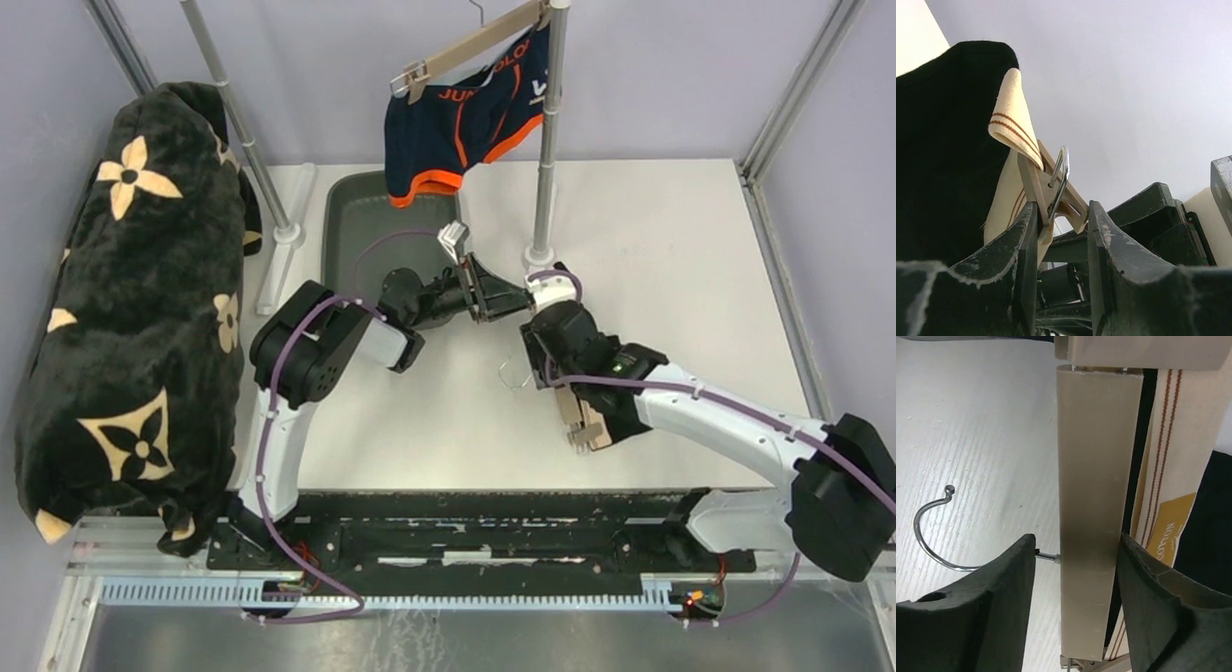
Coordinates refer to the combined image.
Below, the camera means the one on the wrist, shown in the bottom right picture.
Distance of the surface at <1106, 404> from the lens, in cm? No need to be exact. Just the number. 10
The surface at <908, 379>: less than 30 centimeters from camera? yep
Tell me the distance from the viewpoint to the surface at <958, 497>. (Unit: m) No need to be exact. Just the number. 0.24
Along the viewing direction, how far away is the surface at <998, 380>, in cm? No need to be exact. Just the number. 24
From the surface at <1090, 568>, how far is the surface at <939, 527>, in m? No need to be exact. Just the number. 0.15
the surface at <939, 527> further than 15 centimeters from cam yep
